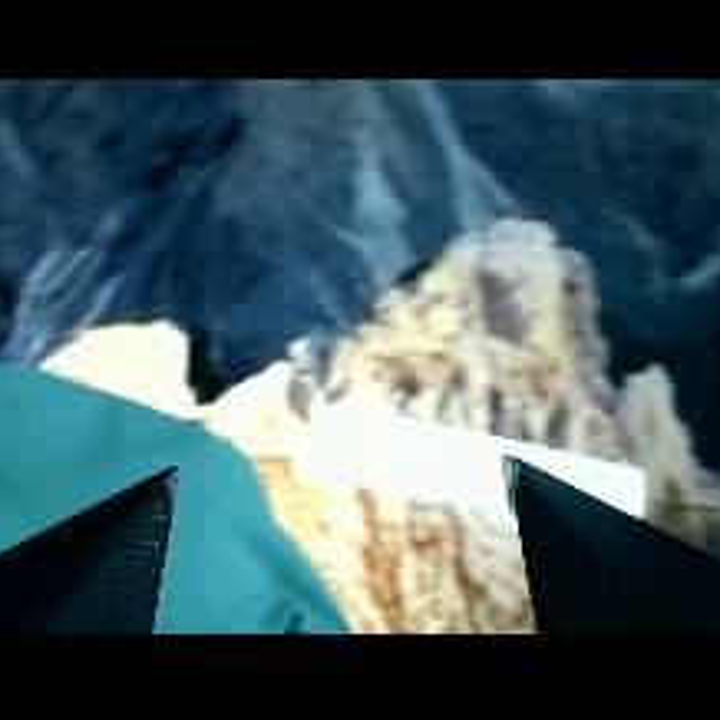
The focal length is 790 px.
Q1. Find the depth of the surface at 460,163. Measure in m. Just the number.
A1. 0.513

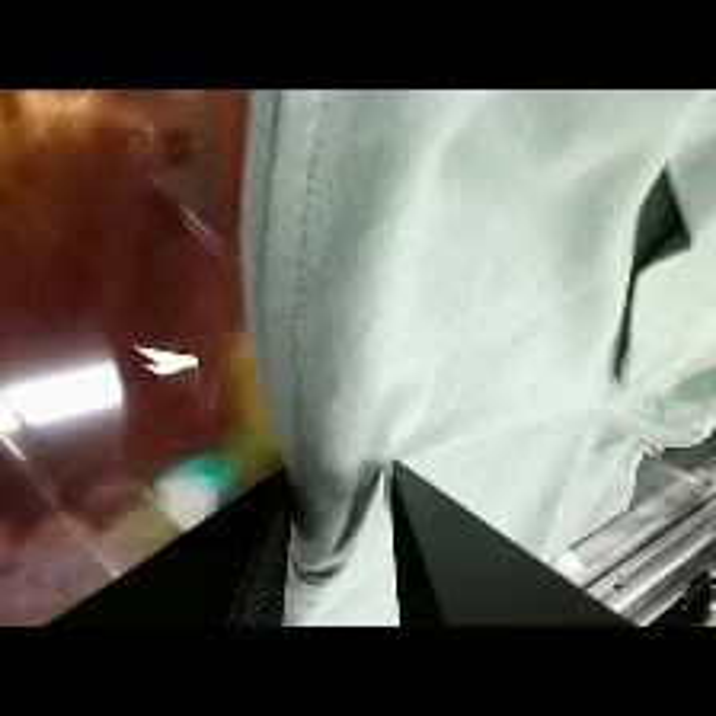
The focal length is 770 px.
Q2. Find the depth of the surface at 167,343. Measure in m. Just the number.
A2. 0.129

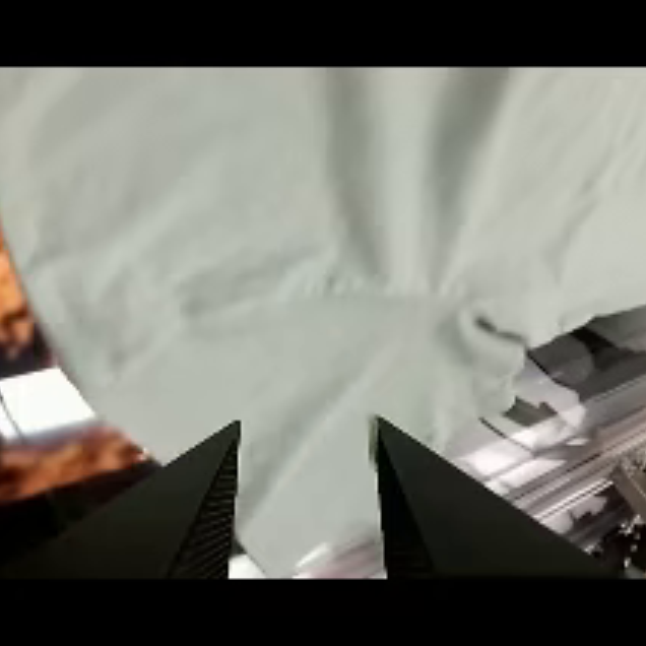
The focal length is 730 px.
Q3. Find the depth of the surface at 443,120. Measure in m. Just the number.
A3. 0.275

